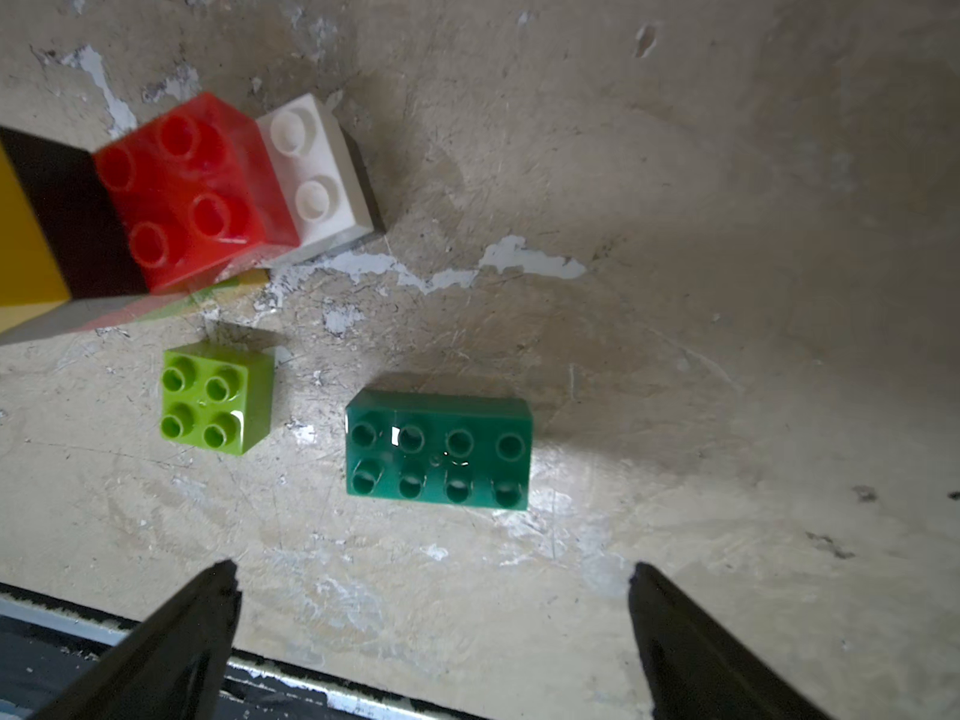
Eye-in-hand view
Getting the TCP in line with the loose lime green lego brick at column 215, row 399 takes 7 centimetres left and 1 centimetre up.
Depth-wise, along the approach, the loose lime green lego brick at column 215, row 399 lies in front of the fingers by 5 centimetres.
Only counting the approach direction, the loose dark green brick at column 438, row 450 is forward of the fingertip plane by 5 centimetres.
